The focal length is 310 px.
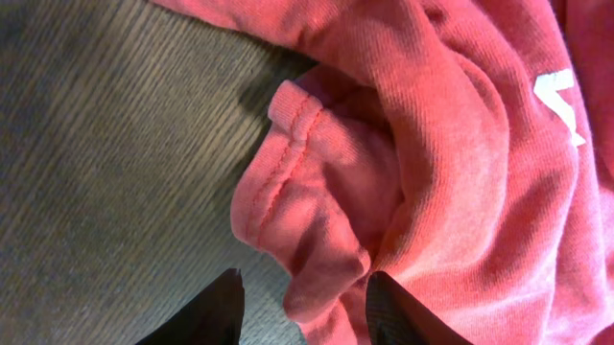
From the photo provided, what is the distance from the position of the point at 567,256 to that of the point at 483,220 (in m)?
0.046

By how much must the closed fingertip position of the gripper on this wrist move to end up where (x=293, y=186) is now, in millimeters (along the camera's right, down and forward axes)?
(-4, -30, 13)

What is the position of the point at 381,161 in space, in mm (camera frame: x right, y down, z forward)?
(25, -3, 102)

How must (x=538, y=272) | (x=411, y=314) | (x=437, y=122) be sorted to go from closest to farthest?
(x=411, y=314), (x=437, y=122), (x=538, y=272)

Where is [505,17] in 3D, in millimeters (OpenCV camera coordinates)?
(64, -49, 99)

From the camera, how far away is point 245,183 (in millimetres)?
111

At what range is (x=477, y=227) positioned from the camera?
102 millimetres

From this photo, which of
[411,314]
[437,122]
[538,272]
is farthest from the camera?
[538,272]

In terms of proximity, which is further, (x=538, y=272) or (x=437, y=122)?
(x=538, y=272)

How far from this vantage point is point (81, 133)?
0.112 metres

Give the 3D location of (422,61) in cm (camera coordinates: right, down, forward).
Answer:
(3.3, -3.1, 8.7)

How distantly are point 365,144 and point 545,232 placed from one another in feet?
0.227

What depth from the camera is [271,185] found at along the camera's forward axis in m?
0.109

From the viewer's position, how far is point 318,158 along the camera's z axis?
10.6 cm

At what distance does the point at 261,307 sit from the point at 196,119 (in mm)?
81

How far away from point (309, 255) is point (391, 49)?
7.1cm

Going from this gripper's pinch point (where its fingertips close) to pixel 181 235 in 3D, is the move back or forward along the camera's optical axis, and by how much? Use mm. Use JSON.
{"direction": "forward", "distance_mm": 28}

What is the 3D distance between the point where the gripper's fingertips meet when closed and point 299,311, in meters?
0.022

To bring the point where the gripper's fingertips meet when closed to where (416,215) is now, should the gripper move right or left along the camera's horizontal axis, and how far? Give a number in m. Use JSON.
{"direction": "right", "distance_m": 0.034}

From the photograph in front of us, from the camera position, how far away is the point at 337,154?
0.103 m

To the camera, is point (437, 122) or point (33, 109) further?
point (33, 109)

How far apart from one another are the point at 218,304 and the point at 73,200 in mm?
86

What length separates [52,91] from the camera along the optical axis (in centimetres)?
10.9

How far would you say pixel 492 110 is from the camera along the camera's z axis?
0.098m

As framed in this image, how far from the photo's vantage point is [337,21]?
96mm

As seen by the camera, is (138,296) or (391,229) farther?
(138,296)

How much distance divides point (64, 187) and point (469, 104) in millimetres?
145
